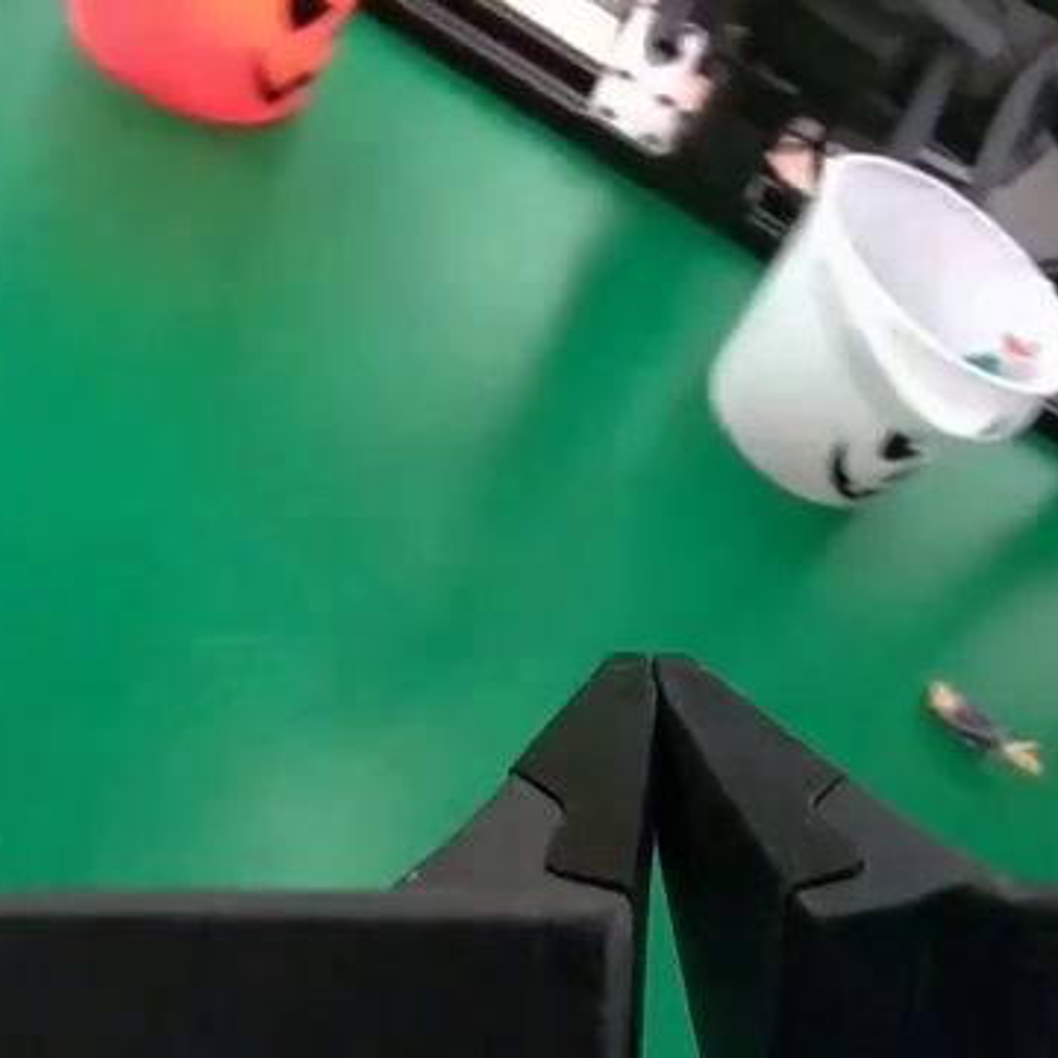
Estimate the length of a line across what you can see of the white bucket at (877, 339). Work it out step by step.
True span: about 17.5 cm
Opposite edges: (738, 452), (1008, 234)
Span in the image = sqrt((1008 - 738)^2 + (452 - 234)^2) = 347 px
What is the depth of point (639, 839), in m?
0.065
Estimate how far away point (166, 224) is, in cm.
39.0
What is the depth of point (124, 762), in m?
0.274
